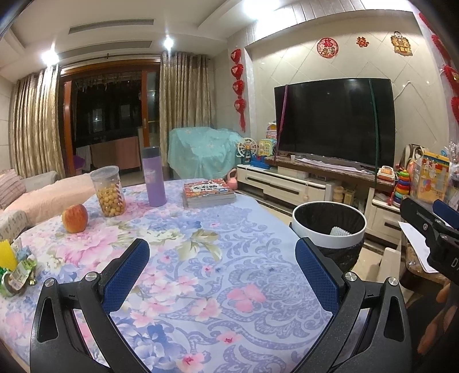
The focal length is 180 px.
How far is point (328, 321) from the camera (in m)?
0.148
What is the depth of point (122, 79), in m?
2.547
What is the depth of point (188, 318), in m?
0.183
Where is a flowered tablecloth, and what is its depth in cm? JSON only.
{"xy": [200, 281], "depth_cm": 25.4}
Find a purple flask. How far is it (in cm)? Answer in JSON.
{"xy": [153, 176], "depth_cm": 53.1}
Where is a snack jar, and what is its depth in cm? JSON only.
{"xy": [108, 190], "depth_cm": 46.9}
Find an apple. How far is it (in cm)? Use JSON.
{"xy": [75, 217], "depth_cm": 36.4}
